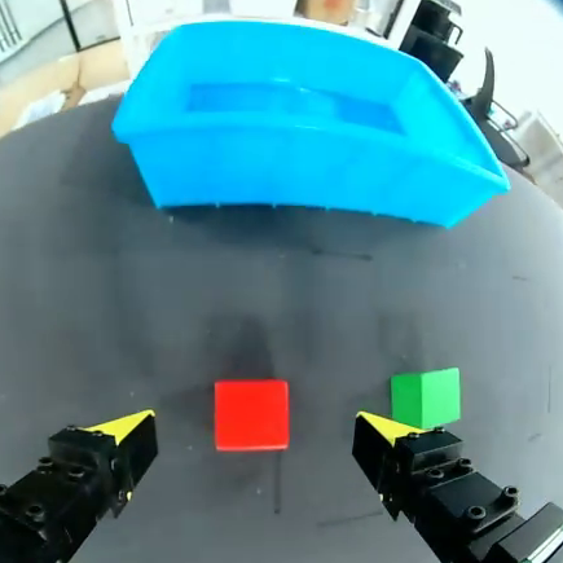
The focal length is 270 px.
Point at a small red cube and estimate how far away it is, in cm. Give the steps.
Pixel: (251, 413)
Opposite edges: (214, 415), (289, 415)
Span in pixels = 289 − 214 = 75 px
Physical span ≈ 3.1 cm
Distance from the camera = focal length × physical span ÷ span in pixels = 270 × 3.1 ÷ 75 = 11.2 cm
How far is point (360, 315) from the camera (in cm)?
14.9
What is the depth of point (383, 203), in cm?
15.1
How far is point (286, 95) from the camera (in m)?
0.185
